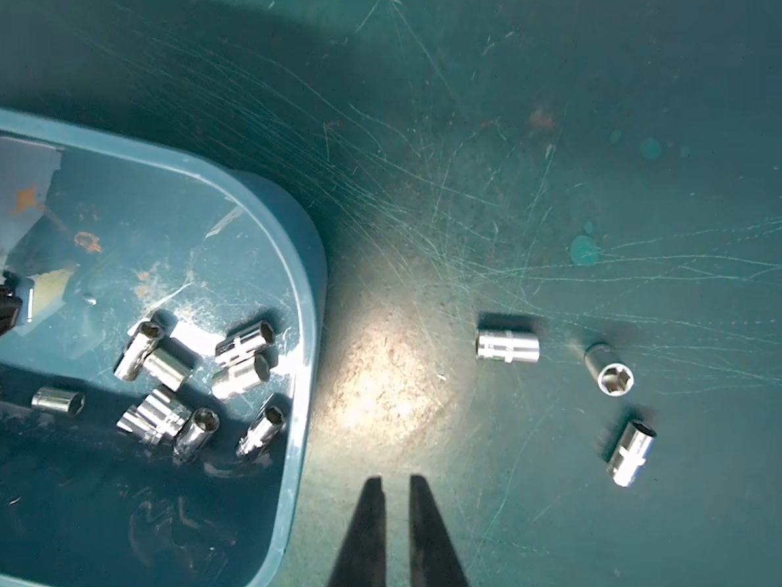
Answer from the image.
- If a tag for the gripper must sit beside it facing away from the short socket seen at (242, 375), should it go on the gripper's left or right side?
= right
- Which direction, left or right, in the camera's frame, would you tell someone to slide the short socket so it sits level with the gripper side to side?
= right
